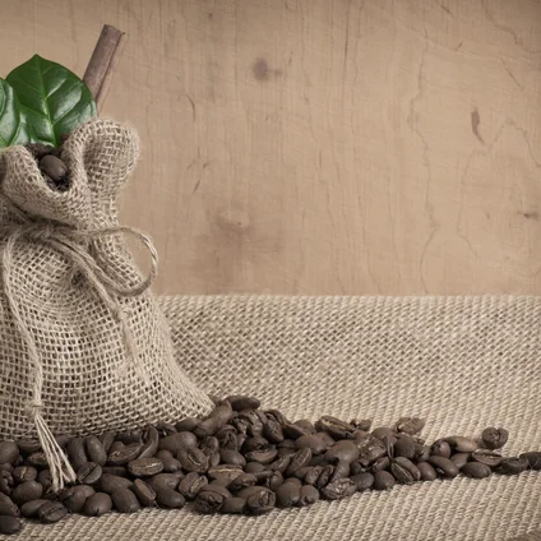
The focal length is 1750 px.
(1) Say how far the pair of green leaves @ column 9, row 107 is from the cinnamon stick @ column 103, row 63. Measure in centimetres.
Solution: roughly 4.2 cm
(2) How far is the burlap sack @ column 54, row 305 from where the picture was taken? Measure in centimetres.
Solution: roughly 55.7 cm
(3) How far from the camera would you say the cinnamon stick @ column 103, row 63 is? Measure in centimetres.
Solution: roughly 59.6 cm
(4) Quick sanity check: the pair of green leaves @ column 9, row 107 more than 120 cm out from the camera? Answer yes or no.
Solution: no
